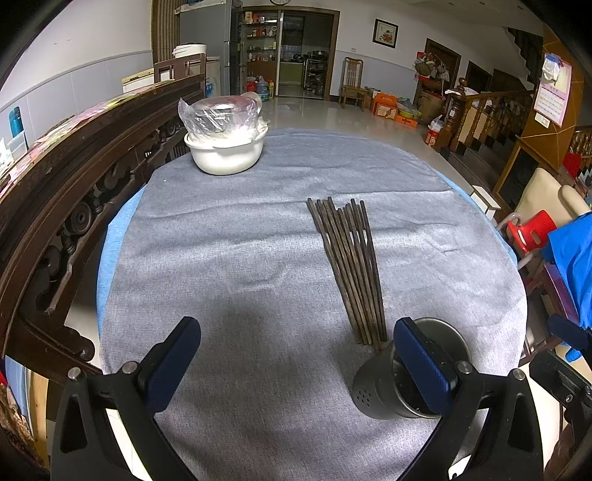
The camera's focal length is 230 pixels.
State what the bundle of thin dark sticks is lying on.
A table covered with grey cloth

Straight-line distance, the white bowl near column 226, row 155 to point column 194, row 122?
10.3 centimeters

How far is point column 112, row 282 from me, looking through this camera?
26.8 centimeters

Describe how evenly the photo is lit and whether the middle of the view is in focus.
Fairly even indoor light, in focus

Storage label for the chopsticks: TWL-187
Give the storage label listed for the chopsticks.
The storage label for the chopsticks is TWL-187.

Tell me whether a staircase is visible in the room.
Yes, there is a staircase on the right side.

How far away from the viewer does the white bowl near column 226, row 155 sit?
42.2 centimeters

